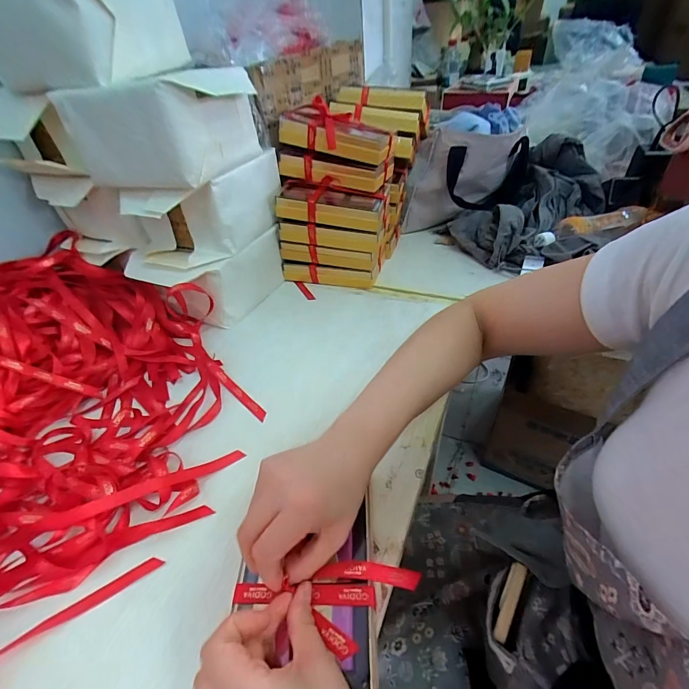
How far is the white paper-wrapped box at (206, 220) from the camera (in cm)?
55.8
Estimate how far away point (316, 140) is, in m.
0.565
